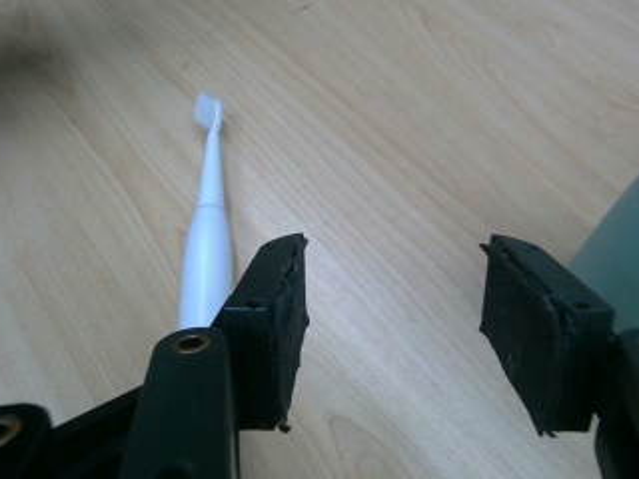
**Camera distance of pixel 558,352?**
I'd say 66 mm.

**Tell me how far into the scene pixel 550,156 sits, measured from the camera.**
Close to 253 mm.

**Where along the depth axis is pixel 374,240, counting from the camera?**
That's 234 mm.

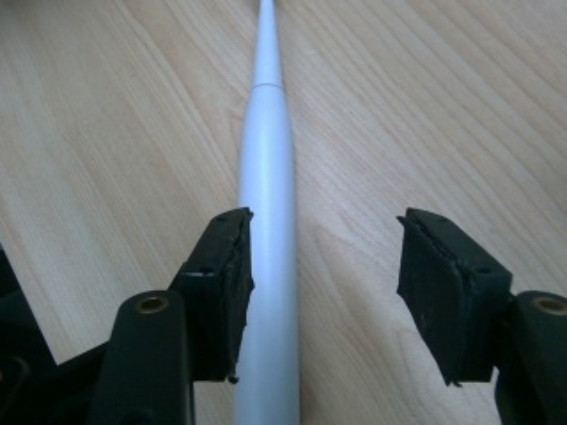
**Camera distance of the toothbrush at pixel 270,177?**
I'd say 160 mm.

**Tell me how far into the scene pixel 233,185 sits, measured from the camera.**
Close to 183 mm.

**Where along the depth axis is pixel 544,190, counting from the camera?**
That's 165 mm.

